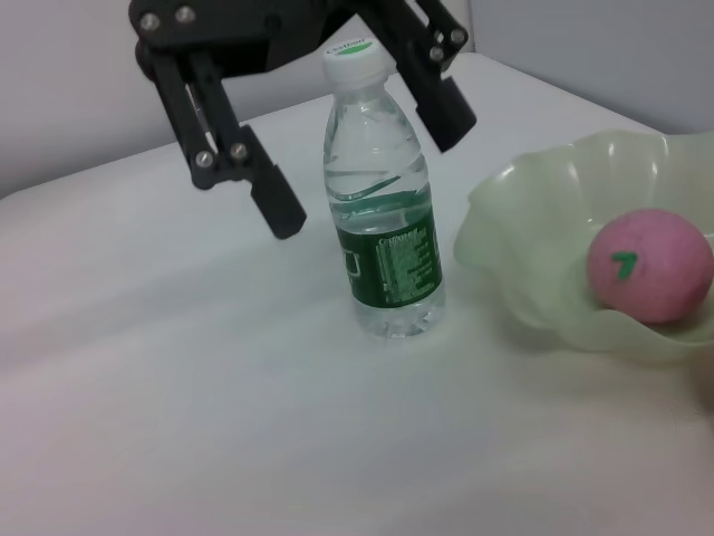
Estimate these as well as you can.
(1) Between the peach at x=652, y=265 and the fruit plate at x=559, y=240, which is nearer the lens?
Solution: peach
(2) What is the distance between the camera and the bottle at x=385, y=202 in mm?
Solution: 372
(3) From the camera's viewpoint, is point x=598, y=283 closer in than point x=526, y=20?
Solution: Yes.
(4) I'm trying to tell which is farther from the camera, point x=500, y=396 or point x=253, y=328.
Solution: point x=253, y=328
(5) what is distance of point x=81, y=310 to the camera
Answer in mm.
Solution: 525
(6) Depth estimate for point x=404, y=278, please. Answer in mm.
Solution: 395
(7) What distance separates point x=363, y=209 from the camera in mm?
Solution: 373
